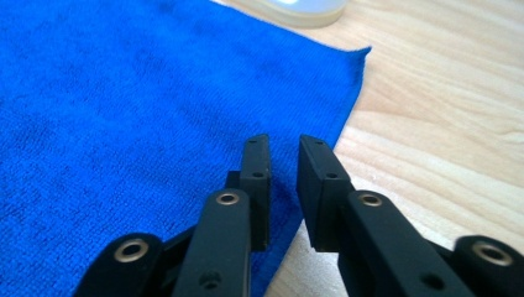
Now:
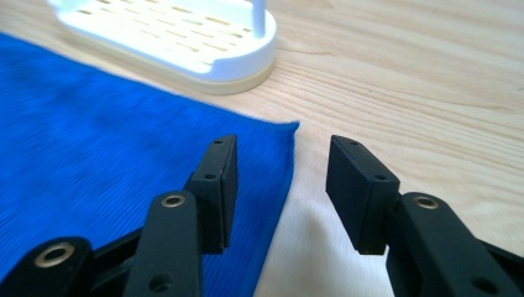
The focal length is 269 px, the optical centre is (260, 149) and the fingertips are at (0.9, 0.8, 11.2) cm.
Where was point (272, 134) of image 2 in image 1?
[343, 59]
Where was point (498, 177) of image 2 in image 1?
out of view
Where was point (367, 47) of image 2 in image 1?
[425, 9]
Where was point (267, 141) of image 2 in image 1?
[338, 63]
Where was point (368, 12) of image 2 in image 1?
out of view
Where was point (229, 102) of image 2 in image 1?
[304, 32]
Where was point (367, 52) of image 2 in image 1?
[425, 13]
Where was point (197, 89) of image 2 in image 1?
[277, 19]
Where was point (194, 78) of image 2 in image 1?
[278, 8]
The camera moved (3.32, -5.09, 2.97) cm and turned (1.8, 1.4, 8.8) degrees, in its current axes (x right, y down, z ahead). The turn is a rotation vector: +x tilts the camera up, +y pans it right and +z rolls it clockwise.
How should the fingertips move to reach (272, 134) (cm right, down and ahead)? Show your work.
In image 1: (343, 59)
Lens distortion: small
With the camera's turn undone = (343, 59) rotated by (-1.8, -1.4, -8.8) degrees = (321, 58)
Shift in y = 58 − 134 = -76 px
Pixels from centre = 58 − 149 = -91 px
Depth = (focal length × move down − pixels from centre × move ahead) ÷ shift = (269 × (-5.09) − (-91) × 2.97) ÷ (-76) = (-1369.21 − (-270.27)) ÷ (-76) = -1098.94 ÷ (-76) = 14.5 cm
Right of the camera = (x − centre x) × depth ÷ focal length = (272 − 260) × 14.5 ÷ 269 = 0.6 cm
Down from the camera = (y − centre y) × depth ÷ focal length = (134 − 149) × 14.5 ÷ 269 = -0.8 cm
Offset = (right, down, depth) − fingertips = (0.6, -0.8, 14.5) − (0.9, 0.8, 11.2) = (-0.3, -1.6, 3.3) cm
Is that point where the fingertips would close? no
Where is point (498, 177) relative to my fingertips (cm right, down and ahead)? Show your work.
In image 1: out of view, so can't triangulate
Depth by eye ≈ 13.3 cm
Right of the camera = (x − centre x) × depth ÷ focal length = (498 − 260) × 13.3 ÷ 269 = 11.8 cm
Down from the camera = (y − centre y) × depth ÷ focal length = (177 − 149) × 13.3 ÷ 269 = 1.4 cm
Offset = (right, down, depth) − fingertips = (11.8, 1.4, 13.3) − (0.9, 0.8, 11.2) = (10.9, 0.6, 2.1) cm
Is that point where the fingertips would close? no
